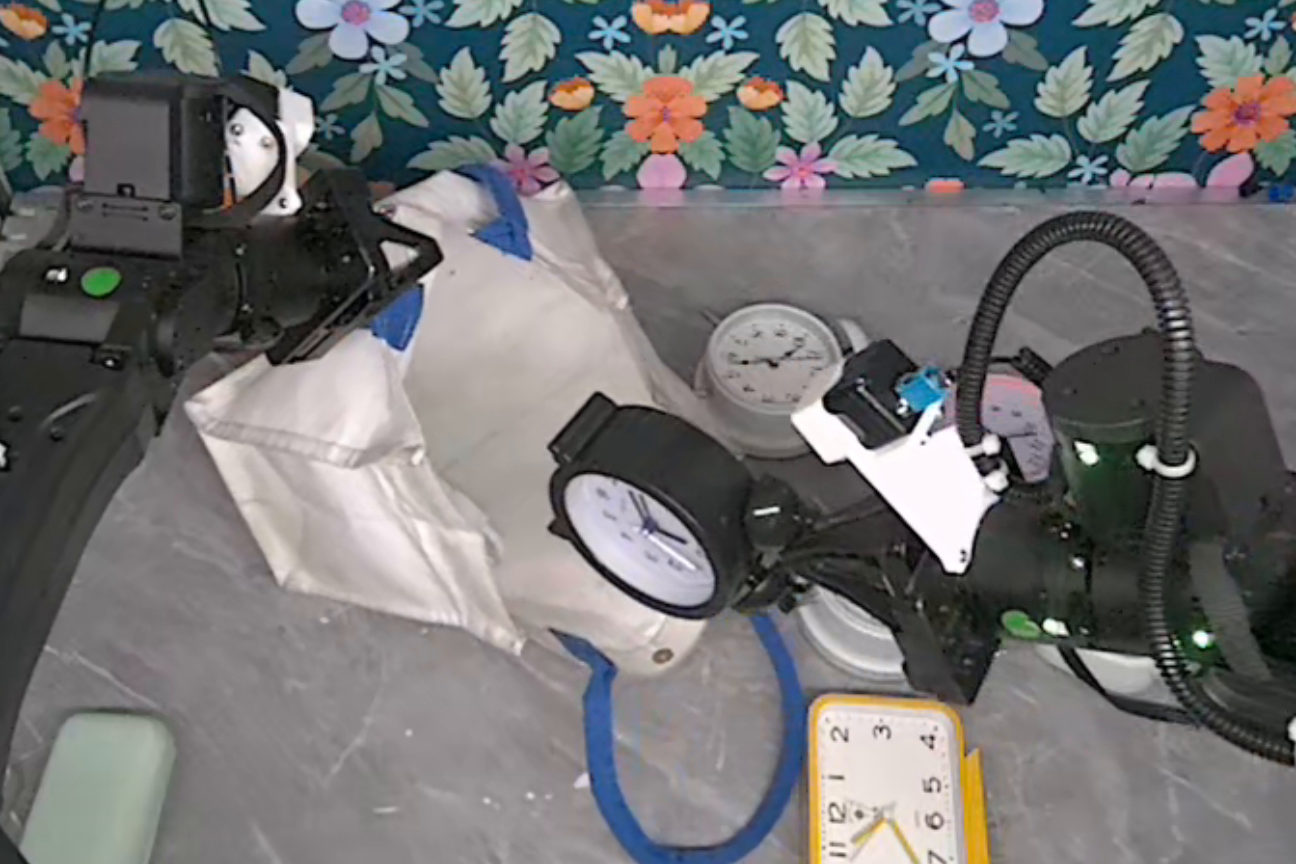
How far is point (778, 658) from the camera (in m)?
0.92
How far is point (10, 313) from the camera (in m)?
0.56
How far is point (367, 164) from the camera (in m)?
1.25
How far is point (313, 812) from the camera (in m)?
0.91
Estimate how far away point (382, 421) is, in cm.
79.6
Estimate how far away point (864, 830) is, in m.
0.86
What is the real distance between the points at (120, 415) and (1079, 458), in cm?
36.4
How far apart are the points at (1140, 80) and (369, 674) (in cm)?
78.3
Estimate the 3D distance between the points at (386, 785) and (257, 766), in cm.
8.9
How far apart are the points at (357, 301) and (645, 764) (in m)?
0.39
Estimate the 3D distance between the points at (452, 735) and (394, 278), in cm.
35.3
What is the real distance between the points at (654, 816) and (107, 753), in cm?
34.6
